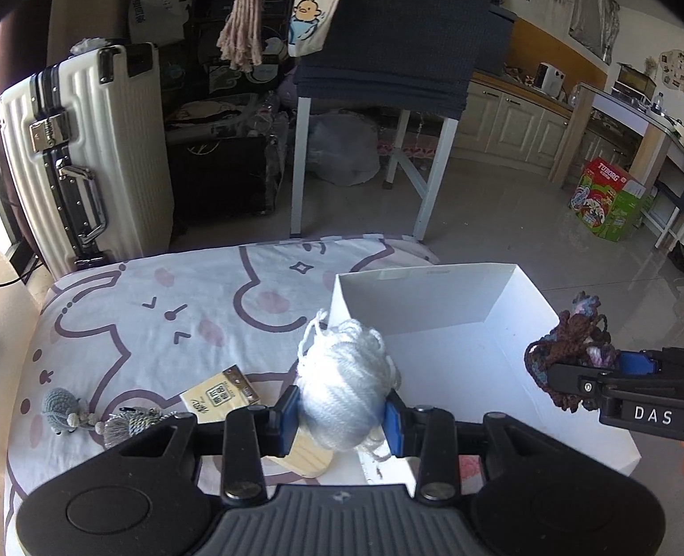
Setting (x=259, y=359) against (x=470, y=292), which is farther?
(x=470, y=292)

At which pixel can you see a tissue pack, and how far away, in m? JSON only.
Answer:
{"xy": [222, 395], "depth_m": 0.310}

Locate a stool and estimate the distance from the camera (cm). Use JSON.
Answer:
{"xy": [378, 99], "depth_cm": 61.9}

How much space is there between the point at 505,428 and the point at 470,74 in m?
0.734

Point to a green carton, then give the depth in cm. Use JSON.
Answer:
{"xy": [607, 202], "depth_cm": 119.2}

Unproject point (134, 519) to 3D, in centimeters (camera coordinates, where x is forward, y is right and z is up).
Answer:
(4.0, -3.9, -4.3)

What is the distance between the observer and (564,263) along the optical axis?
100.7cm

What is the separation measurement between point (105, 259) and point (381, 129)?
1.022 m

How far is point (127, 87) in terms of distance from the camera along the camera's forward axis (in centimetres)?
37.7

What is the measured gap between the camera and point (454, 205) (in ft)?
3.750

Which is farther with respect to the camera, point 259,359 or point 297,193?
point 297,193

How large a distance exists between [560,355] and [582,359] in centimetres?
1.8

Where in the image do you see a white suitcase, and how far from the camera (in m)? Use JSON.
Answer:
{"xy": [84, 158], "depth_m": 0.364}

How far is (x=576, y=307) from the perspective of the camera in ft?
0.623

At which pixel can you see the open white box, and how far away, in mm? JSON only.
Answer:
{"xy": [452, 304], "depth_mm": 426}

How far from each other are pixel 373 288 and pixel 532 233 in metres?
1.048

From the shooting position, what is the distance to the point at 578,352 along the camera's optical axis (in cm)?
17.0

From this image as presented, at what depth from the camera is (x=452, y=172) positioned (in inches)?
55.53

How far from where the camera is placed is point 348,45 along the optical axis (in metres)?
0.524

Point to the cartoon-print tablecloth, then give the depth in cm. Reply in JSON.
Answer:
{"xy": [164, 313], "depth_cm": 41.2}

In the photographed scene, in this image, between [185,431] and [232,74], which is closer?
[185,431]

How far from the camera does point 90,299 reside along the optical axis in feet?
1.339

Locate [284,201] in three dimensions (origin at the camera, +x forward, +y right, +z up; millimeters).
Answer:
(988, -173, 238)
